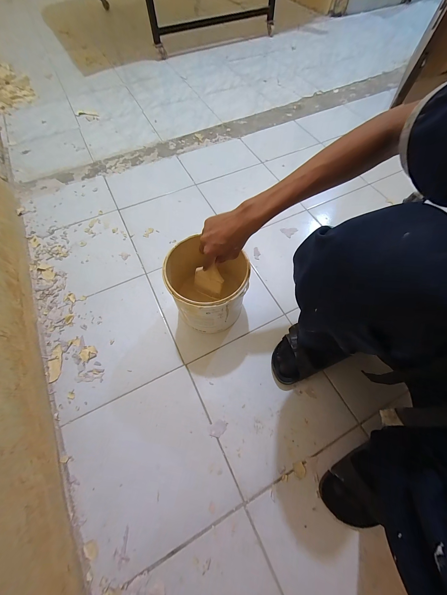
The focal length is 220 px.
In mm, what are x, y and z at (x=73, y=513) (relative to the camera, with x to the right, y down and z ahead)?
(-291, 418, 429)

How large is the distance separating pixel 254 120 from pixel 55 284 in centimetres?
109.8

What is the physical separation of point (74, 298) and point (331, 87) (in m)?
1.597

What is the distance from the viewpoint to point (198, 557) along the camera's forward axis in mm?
407

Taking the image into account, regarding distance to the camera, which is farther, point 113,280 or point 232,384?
point 113,280

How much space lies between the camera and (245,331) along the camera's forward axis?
1.956ft

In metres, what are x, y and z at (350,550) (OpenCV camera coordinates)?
(0.239, 0.475, 0.415)

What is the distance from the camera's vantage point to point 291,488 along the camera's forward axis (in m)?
0.453

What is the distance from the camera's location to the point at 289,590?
38.6 cm

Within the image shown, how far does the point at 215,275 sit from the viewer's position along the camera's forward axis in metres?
0.526

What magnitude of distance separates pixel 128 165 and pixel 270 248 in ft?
2.228

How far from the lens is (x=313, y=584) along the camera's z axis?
390 mm

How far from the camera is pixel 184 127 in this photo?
40.41 inches

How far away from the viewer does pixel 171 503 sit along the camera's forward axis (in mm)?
441

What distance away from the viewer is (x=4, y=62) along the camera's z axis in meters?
1.288

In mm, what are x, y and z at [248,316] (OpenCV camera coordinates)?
(69, 54, 615)

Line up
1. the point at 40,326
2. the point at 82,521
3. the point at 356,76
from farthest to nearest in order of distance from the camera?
the point at 356,76 > the point at 40,326 > the point at 82,521

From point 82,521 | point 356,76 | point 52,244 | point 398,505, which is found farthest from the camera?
point 356,76

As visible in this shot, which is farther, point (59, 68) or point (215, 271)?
point (59, 68)

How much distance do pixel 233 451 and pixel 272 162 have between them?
101.3cm

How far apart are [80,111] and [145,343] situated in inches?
48.05

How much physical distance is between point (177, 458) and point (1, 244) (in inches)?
28.87

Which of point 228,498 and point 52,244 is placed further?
point 52,244
